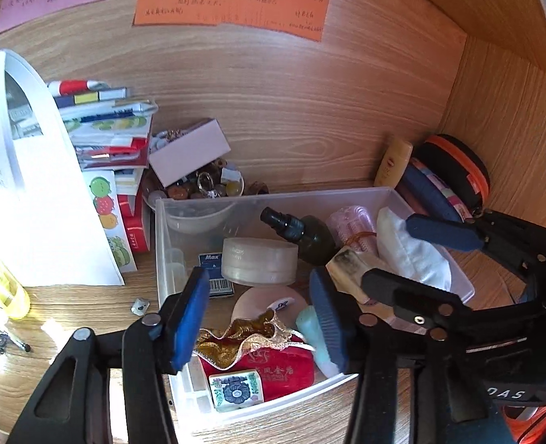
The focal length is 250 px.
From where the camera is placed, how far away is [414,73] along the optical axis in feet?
0.958

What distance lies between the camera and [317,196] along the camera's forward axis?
0.230 metres

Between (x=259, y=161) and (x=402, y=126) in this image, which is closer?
(x=259, y=161)

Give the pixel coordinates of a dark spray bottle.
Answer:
(301, 228)

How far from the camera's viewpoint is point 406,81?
30.0cm

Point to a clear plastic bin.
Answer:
(164, 240)

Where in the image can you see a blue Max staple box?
[214, 274]

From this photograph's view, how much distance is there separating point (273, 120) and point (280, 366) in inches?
10.35

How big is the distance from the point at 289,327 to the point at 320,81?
27.5 centimetres

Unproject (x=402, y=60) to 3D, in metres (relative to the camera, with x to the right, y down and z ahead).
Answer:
(0.198, -0.236, 0.272)

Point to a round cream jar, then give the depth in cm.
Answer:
(258, 260), 18.7 cm

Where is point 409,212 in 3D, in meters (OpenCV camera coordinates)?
(0.152, -0.009, 0.244)

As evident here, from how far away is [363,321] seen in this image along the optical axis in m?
0.075

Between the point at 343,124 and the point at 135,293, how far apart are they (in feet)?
1.100

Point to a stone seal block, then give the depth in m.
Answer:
(353, 272), 0.160 m

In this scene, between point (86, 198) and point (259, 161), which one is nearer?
point (86, 198)

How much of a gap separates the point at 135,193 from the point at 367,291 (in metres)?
0.177

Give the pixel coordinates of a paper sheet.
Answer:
(0, 176)

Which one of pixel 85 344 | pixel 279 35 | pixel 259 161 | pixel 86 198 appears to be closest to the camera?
pixel 85 344

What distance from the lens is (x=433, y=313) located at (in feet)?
0.281

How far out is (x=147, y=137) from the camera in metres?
0.146

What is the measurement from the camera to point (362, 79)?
28.1cm

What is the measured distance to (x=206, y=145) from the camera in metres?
0.204
